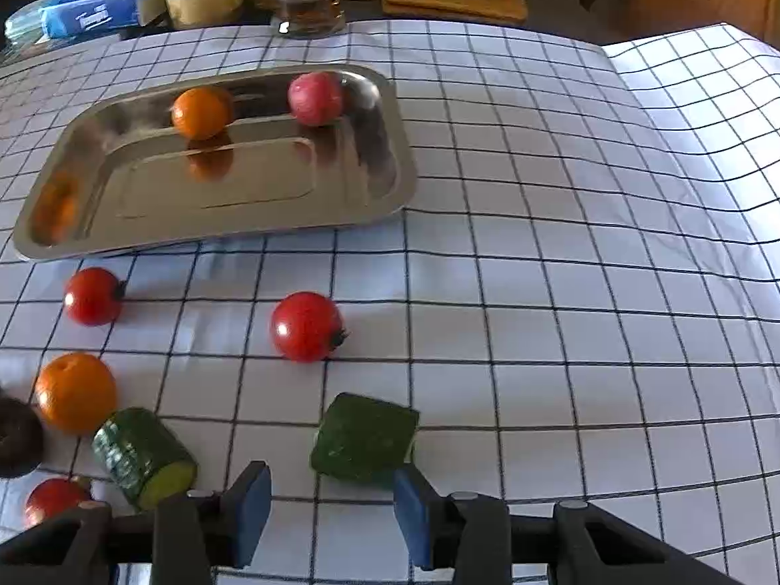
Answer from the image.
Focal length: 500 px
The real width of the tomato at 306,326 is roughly 1.3 in.
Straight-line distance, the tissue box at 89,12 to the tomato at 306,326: 21.7 in.
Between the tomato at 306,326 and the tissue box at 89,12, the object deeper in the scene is the tissue box.
